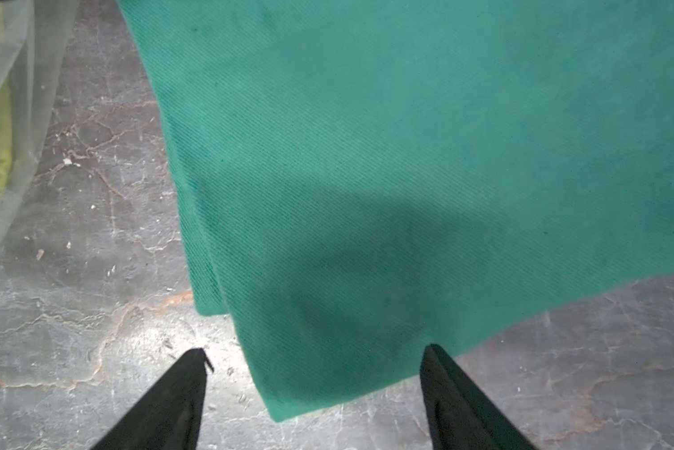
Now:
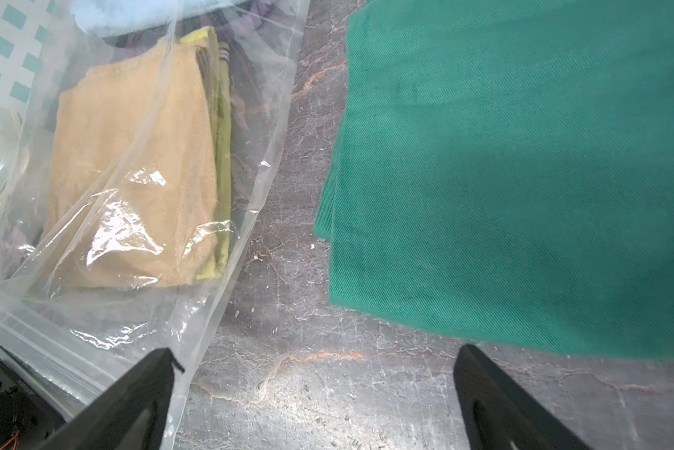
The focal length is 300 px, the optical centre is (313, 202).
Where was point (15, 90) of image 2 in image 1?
out of view
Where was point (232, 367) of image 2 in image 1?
[40, 337]
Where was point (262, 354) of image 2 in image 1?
[92, 310]
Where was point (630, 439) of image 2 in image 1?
[541, 325]
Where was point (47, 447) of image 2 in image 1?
on the gripper
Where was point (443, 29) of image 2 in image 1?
out of view
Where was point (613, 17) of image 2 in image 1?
out of view
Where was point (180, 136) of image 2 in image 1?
out of view
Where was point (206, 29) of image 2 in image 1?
out of view
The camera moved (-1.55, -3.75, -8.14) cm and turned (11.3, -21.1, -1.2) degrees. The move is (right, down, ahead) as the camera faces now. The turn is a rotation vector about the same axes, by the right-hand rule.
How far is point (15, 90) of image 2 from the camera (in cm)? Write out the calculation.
Match in image 1: out of view, so can't triangulate
Depth ≈ 59.1 cm
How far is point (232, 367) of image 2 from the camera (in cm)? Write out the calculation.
Match in image 1: (40, 337)
Lens distortion: small, but non-square pixels can throw off triangulation
Depth ≈ 29.1 cm
